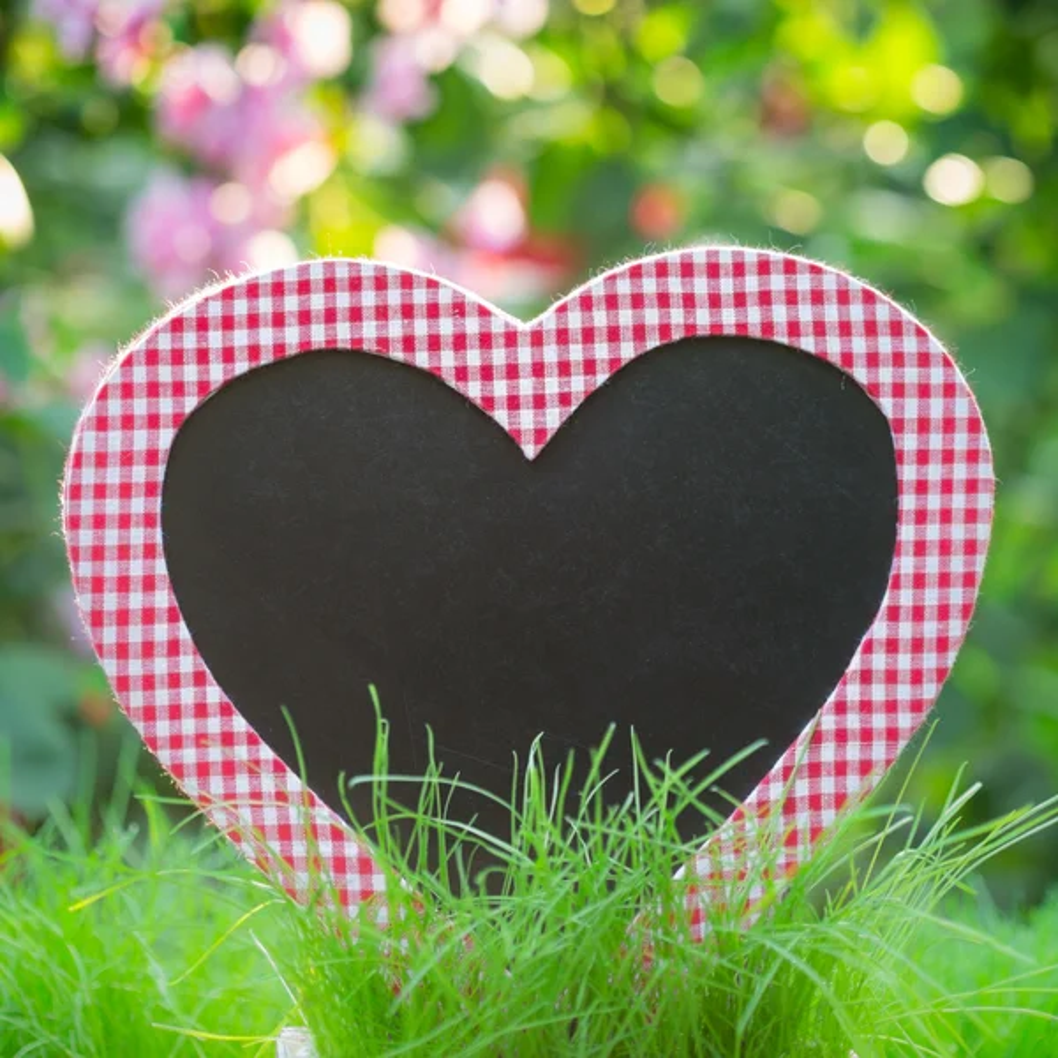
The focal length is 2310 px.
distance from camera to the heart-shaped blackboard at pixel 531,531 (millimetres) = 614
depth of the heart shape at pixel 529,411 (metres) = 0.616
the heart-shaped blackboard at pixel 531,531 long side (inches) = 9.6
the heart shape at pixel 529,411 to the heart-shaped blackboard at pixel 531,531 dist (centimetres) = 3.2
